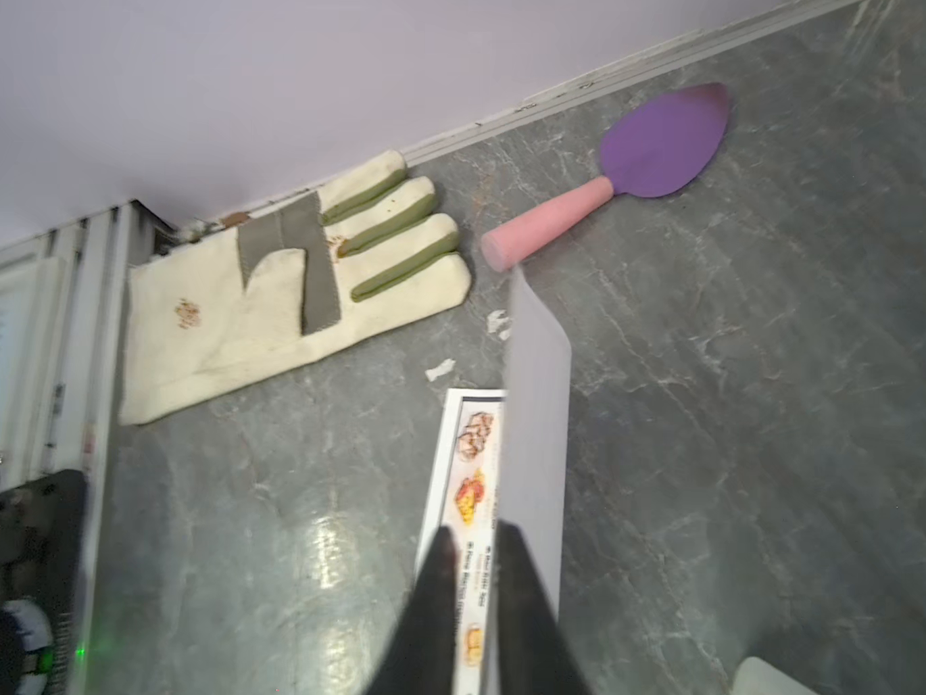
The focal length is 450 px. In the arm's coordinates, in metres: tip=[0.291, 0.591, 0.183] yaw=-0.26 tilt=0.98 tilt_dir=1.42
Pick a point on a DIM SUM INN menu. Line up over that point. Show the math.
DIM SUM INN menu: pixel (466, 467)
Going straight down, the gripper lands at: (525, 562)
Gap right in the image ≈ -0.031 m
Gap up in the image ≈ 0.044 m
Image right, in the arm's axes = (cos(yaw), sin(yaw)) = (cos(-0.26), sin(-0.26)) = (0.966, -0.257)
Image up, in the arm's axes = (-sin(yaw), cos(yaw)) = (0.257, 0.966)
Move = gap right × image right + gap up × image up = -0.031 × (0.966, -0.257) + 0.044 × (0.257, 0.966) = (-0.019, 0.050) m
Target = tip + move = (0.291, 0.591) + (-0.019, 0.050) = (0.272, 0.641) m
Length of the move = √((-0.019)² + 0.050²) = 0.053 m
Lined up already (within 0.02 m)? 0.053 ≥ 0.02, so no
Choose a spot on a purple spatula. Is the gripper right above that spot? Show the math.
Purple spatula: pixel (660, 146)
Going straight down, the gripper lands at: (525, 562)
Gap right in the image ≈ 0.110 m
Gap up in the image ≈ 0.247 m
Image right, in the arm's axes = (cos(yaw), sin(yaw)) = (cos(-0.26), sin(-0.26)) = (0.966, -0.257)
Image up, in the arm's axes = (-sin(yaw), cos(yaw)) = (0.257, 0.966)
Move = gap right × image right + gap up × image up = 0.110 × (0.966, -0.257) + 0.247 × (0.257, 0.966) = (0.170, 0.210) m
Target = tip + move = (0.291, 0.591) + (0.170, 0.210) = (0.461, 0.801) m
Length of the move = √(0.170² + 0.210²) = 0.270 m
Lined up (within 0.02 m)? 0.270 ≥ 0.02, so no
